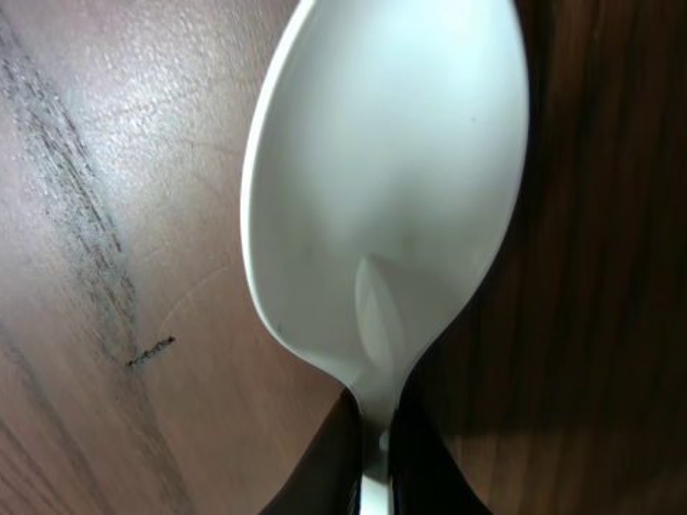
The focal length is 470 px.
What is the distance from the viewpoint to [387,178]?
6.8 cm

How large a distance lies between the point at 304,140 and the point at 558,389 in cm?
6.7

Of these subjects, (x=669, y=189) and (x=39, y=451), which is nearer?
(x=669, y=189)

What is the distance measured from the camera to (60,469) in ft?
0.358

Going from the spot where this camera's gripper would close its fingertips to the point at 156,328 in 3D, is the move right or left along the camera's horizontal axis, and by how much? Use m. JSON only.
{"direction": "left", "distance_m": 0.038}

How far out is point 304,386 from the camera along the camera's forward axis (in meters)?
0.091

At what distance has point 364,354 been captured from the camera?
0.086 metres

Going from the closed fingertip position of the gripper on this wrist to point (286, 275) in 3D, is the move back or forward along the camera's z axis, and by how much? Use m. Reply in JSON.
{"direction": "back", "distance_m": 0.018}

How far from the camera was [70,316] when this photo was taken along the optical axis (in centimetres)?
8.6

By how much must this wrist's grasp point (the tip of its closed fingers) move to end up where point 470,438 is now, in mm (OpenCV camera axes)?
(22, 4, 2)

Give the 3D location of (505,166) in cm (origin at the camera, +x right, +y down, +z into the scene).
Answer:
(2.4, -1.3, 6.6)

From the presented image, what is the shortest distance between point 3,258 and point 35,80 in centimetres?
3.2

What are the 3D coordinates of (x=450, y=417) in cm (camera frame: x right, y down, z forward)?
(2.2, 3.3, 9.4)

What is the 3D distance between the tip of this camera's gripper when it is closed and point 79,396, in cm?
5.8

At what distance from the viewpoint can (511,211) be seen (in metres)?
0.070

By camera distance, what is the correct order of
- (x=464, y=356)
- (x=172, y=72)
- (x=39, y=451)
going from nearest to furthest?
(x=172, y=72) < (x=464, y=356) < (x=39, y=451)

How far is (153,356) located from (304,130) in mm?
53

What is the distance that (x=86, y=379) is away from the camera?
94 mm

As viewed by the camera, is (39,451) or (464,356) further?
(39,451)

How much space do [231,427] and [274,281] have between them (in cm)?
4.0

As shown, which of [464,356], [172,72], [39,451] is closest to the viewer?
[172,72]

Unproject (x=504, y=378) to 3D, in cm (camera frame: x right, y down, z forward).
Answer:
(3.1, 2.3, 8.7)

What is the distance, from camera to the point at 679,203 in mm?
67

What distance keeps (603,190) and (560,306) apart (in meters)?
0.022

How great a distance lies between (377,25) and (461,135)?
0.060ft

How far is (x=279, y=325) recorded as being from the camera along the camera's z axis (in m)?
0.082
